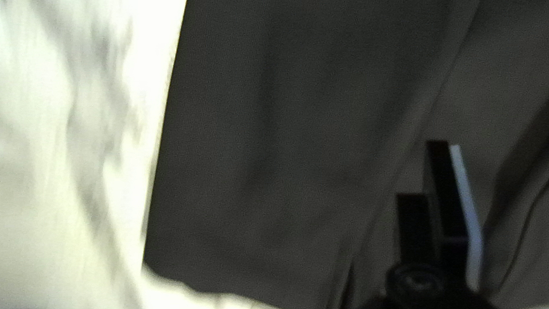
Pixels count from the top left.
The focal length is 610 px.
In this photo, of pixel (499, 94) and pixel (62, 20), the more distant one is pixel (62, 20).
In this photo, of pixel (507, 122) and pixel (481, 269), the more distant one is pixel (481, 269).
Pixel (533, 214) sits 9.4 in from the camera.
